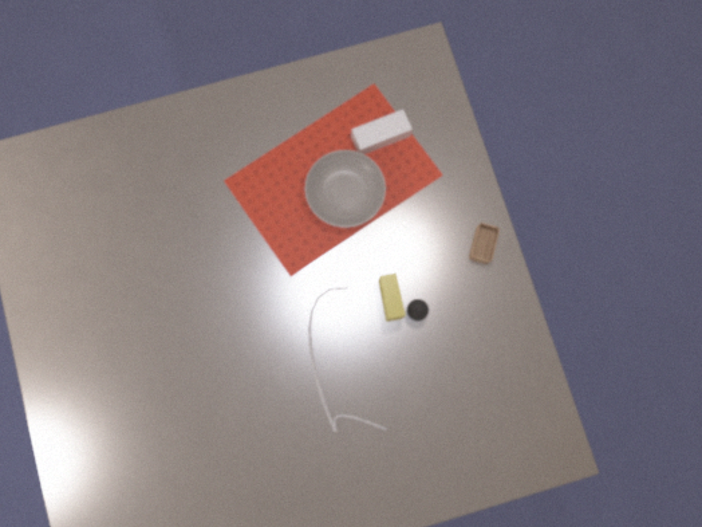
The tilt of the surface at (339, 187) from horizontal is 0 deg.
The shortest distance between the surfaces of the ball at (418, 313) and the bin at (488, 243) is 12.0 centimetres.
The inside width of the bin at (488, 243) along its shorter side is 3.5 centimetres.
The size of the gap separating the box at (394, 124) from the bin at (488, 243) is 21.3 centimetres.
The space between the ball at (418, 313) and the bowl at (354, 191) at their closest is 16.4 centimetres.
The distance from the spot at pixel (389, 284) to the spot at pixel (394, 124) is 30.5 centimetres.
